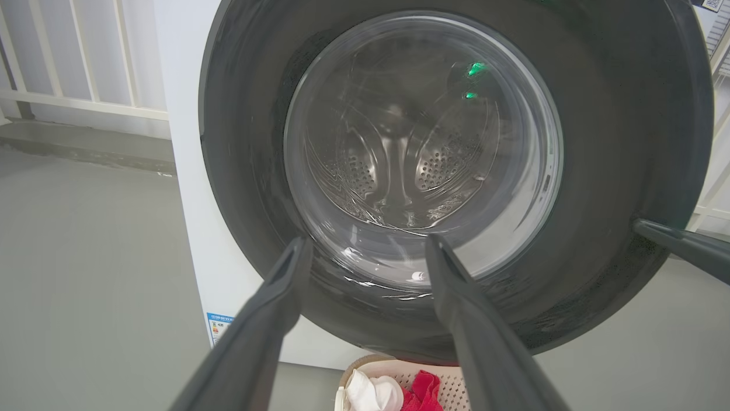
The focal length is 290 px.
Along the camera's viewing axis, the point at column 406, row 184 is 0.412 metres out.
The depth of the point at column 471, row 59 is 0.318 metres.
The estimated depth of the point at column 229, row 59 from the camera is 0.274 metres.
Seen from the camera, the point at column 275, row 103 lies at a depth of 0.319 metres.
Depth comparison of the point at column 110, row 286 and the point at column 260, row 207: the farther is the point at column 110, row 286.
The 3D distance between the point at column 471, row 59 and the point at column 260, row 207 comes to 0.309 metres.
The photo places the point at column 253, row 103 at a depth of 0.308 metres.
